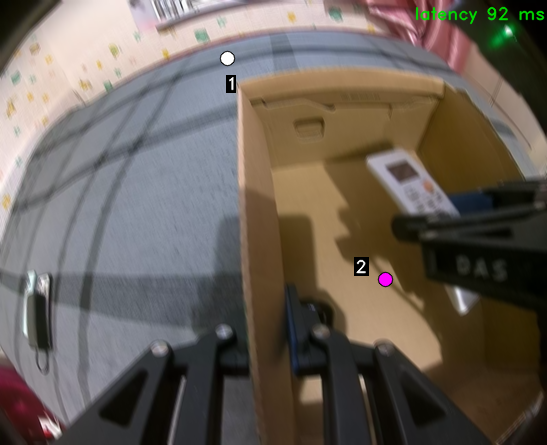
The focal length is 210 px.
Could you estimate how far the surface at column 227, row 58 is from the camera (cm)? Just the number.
43.0
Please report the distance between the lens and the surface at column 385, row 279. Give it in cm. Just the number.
16.6
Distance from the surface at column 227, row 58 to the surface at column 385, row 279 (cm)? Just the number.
64.3
